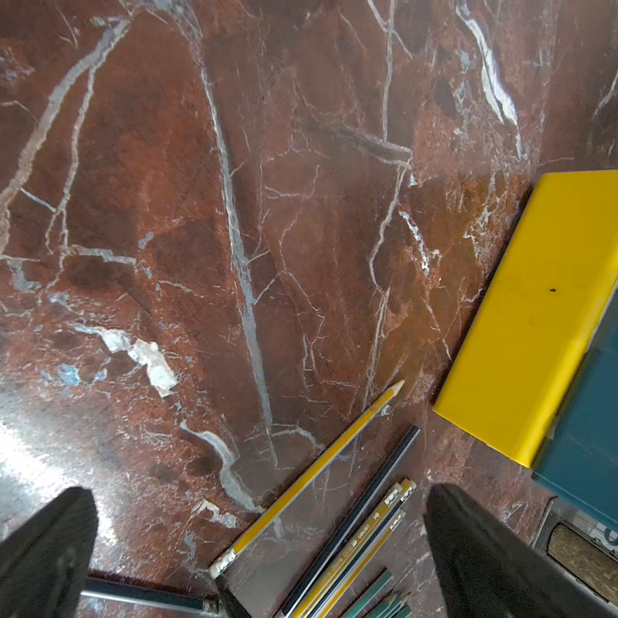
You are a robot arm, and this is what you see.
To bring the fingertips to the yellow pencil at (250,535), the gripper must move 0.007 meters left, 0.137 meters down and 0.076 meters forward.
